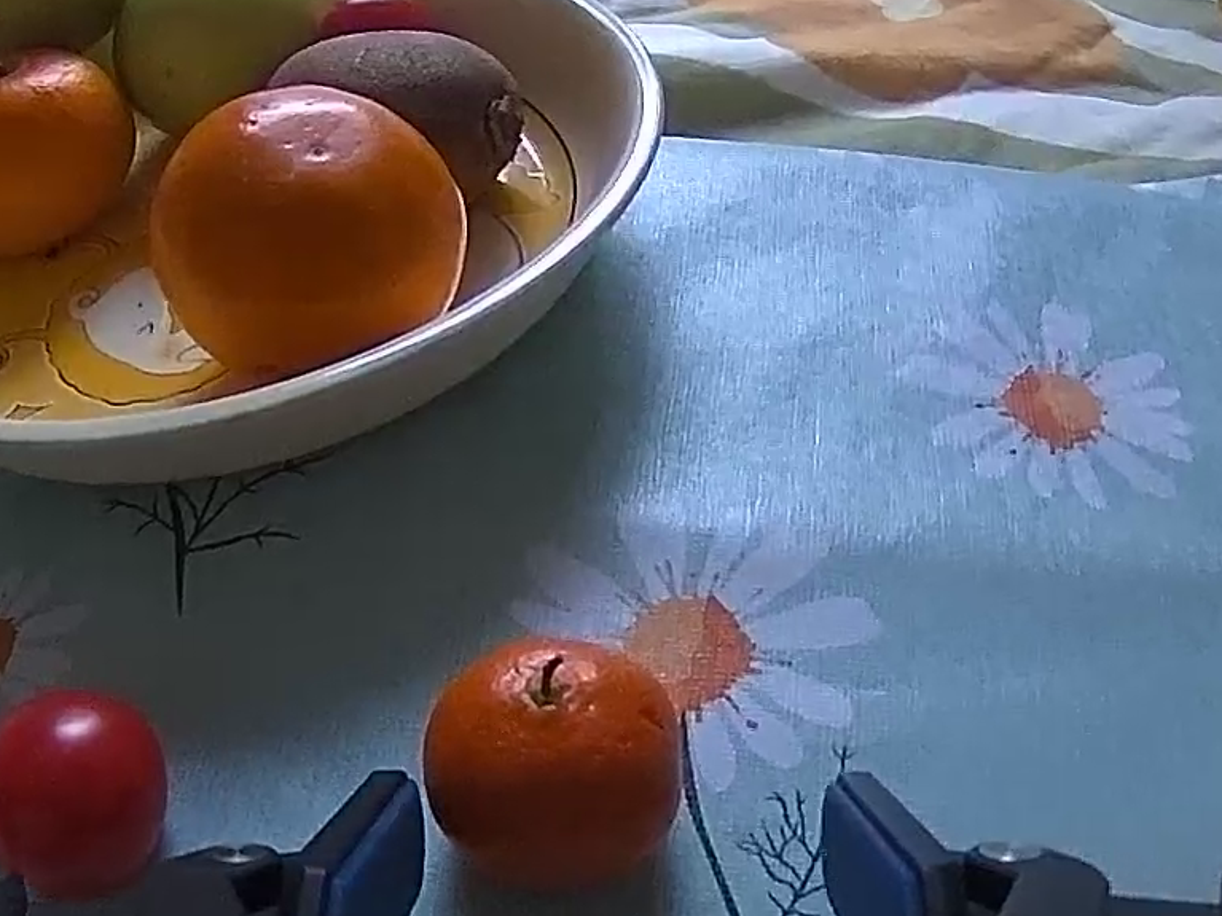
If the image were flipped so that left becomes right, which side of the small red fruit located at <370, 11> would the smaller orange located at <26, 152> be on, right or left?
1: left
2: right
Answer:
2
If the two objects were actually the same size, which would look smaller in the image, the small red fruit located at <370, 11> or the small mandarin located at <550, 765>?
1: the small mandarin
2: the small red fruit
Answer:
2
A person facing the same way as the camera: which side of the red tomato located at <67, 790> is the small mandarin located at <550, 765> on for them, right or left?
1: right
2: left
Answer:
1
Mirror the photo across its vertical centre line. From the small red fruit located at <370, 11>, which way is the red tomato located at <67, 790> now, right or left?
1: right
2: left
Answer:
1
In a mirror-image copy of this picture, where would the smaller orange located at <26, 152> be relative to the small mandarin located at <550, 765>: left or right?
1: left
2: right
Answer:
2
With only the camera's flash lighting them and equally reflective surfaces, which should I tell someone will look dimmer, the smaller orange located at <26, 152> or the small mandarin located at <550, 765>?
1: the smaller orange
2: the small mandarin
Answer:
1
